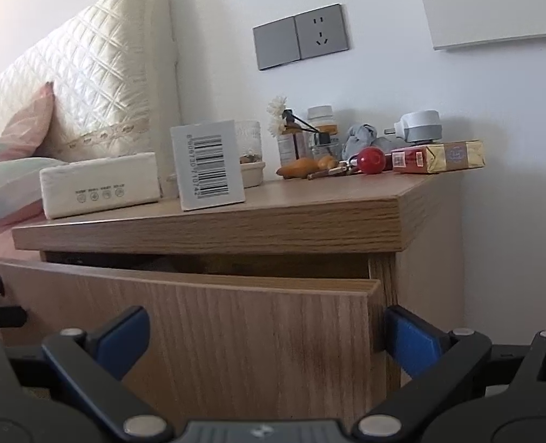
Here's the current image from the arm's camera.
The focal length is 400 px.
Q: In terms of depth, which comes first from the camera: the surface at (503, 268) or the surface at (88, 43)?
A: surface at (503, 268)
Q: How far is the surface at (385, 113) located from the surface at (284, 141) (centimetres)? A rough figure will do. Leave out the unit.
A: 17
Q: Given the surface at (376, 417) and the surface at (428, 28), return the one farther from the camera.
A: surface at (428, 28)
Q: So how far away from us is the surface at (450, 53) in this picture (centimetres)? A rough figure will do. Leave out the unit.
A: 54
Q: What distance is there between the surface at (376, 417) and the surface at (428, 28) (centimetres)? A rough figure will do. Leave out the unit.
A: 64
